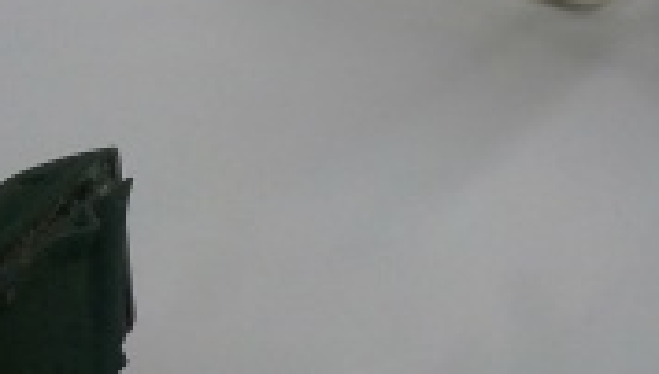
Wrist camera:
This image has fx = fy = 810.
Camera distance of the surface at (x=131, y=227), in inches? Just the number. -> 9.2
Camera distance of the surface at (x=261, y=198), in inches? Just the number. -> 9.7
Camera distance of the surface at (x=198, y=79), in inches? Just the number. -> 11.1
Camera distance of the surface at (x=175, y=157), in inches? Just the number. -> 9.9
Camera distance of the surface at (x=57, y=201), in inches? Just the number. -> 3.2
Camera distance of the surface at (x=305, y=1), in inches? Just the number. -> 12.9
